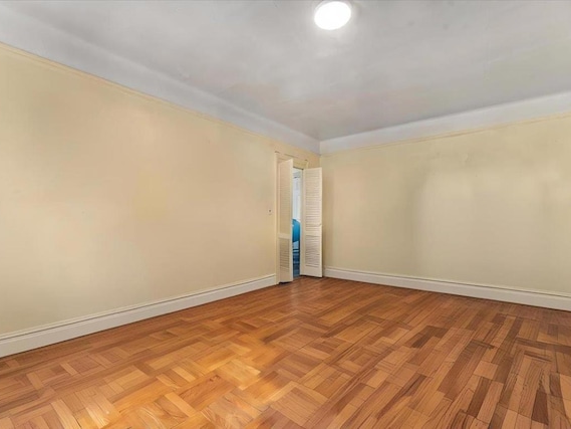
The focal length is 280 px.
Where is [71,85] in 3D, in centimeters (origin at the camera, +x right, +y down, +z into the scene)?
(-182, -110, 240)

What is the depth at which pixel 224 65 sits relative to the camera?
108 inches

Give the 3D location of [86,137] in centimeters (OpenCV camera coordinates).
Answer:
(-174, -68, 247)

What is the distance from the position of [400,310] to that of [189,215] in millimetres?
2665

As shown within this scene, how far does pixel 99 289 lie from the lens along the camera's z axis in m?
2.53

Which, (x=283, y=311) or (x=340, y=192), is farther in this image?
(x=340, y=192)

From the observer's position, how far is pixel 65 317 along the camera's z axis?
234 cm

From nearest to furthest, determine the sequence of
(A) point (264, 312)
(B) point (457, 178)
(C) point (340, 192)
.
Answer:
(A) point (264, 312)
(B) point (457, 178)
(C) point (340, 192)

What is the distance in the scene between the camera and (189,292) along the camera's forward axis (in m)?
3.24

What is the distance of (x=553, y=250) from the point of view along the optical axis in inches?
128

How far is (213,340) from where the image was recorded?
2365mm

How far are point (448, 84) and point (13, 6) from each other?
12.8 feet

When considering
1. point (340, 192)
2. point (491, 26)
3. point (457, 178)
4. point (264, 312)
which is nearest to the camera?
point (491, 26)

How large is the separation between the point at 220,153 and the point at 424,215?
309 cm

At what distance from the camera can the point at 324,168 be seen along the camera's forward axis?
5277 mm

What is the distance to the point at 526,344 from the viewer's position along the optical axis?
7.44ft

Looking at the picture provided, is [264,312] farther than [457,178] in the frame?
No

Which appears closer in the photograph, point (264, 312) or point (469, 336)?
point (469, 336)

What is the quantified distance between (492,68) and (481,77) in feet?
0.58

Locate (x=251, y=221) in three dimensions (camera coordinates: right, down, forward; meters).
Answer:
(-0.49, 0.10, 4.03)

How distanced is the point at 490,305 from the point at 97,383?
13.0 feet

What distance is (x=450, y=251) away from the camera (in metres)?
3.92

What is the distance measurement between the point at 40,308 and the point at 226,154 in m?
2.41
